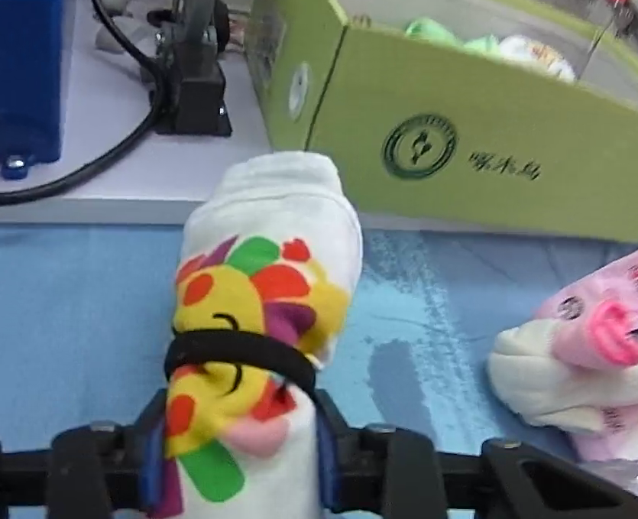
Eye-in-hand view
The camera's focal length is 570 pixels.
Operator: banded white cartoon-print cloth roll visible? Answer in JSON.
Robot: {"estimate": true}
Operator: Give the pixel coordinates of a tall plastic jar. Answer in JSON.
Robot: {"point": null}
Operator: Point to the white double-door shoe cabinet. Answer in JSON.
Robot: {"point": null}
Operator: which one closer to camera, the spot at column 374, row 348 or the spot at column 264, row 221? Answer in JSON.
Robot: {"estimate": "spot at column 264, row 221"}
